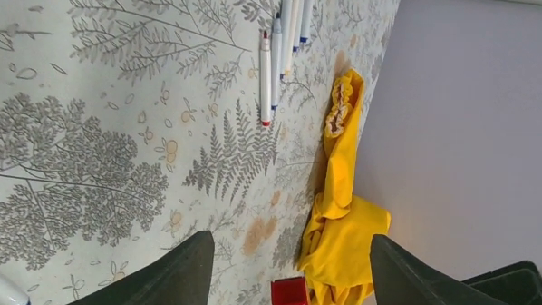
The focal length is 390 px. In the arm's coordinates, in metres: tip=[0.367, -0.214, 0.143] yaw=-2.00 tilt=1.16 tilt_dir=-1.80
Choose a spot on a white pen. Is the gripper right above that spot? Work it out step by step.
White pen: pixel (266, 42)
Where the gripper would land: (49, 157)
Offset right in the image ≈ 0.205 m
Offset up in the image ≈ -0.005 m (as if seen from straight overhead; perspective puts the point's pixel above the landing spot)
Image right, in the arm's axes = (cos(yaw), sin(yaw)) = (cos(-2.00), sin(-2.00)) = (-0.416, -0.909)
Image up, in the arm's axes = (-sin(yaw), cos(yaw)) = (0.909, -0.416)
Move = offset right · image right + offset up · image up = 0.205 · (-0.416, -0.909) + (-0.005) · (0.909, -0.416) = (-0.090, -0.184) m
Goal = tip + move = (0.367, -0.214) + (-0.090, -0.184) = (0.277, -0.398) m
Distance to move = √((-0.090)² + (-0.184)²) = 0.205 m
Lined up (within 0.02 m)? 0.205 ≥ 0.02, so no
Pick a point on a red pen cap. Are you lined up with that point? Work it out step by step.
Red pen cap: pixel (287, 289)
Where the gripper would land: (49, 157)
Offset right in the image ≈ -0.013 m (as if seen from straight overhead; perspective puts the point's pixel right of the landing spot)
Offset up in the image ≈ -0.013 m
Image right, in the arm's axes = (cos(yaw), sin(yaw)) = (cos(-2.00), sin(-2.00)) = (-0.416, -0.909)
Image up, in the arm's axes = (-sin(yaw), cos(yaw)) = (0.909, -0.416)
Move = offset right · image right + offset up · image up = -0.013 · (-0.416, -0.909) + (-0.013) · (0.909, -0.416) = (-0.006, 0.017) m
Goal = tip + move = (0.367, -0.214) + (-0.006, 0.017) = (0.361, -0.197) m
Distance to move = √((-0.006)² + 0.017²) = 0.018 m
Lined up (within 0.02 m)? 0.018 < 0.02, so yes
